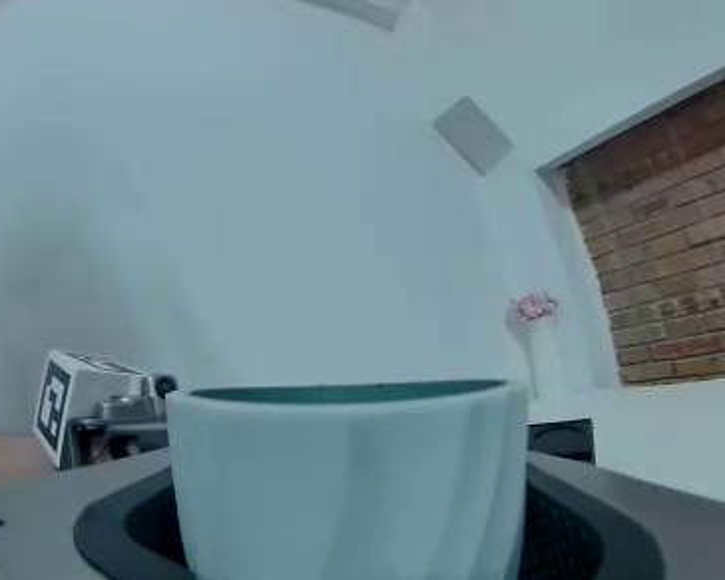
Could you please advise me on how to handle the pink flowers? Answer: Gently, without crushing the petals.
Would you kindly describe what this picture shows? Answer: A pale teal cup-like container with a ribbed side stands in the foreground, with a white wall, pink flowers in a white vase and a brick section behind it.
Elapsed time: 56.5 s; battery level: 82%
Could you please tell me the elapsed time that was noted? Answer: 56.5 s
What's the distance to pixel (592, 335) from the camera position? In meters, please. Round it. Answer: 0.70 meters.
From the camera, how far is the upright teal cup at (349, 543)? In meters, please. Round it. Answer: 0.05 meters.
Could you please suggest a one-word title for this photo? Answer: Closeup
